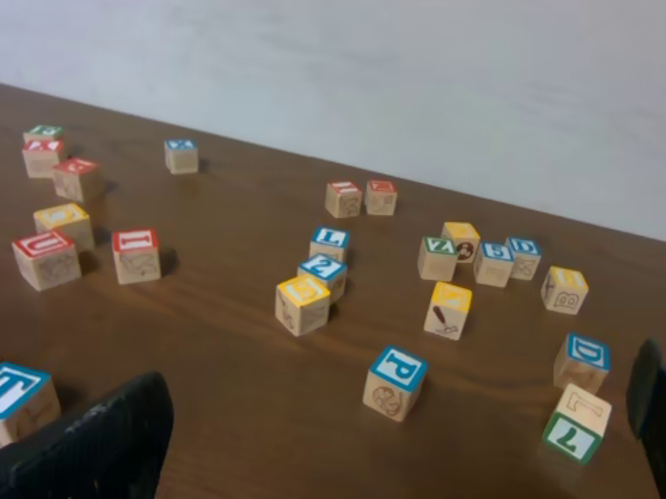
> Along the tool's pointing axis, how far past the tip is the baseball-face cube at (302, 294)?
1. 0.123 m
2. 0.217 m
2
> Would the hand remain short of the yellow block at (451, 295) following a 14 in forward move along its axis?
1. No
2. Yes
1
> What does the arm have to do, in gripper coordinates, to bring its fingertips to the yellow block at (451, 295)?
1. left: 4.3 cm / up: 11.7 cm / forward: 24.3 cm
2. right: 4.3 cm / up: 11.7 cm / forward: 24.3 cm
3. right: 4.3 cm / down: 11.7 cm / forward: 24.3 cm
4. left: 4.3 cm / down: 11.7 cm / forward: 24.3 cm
3
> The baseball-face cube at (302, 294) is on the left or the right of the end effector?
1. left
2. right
1
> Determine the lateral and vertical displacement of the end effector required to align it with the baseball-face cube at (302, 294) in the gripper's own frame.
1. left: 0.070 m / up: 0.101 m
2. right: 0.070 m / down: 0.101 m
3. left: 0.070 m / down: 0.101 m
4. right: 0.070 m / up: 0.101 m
3
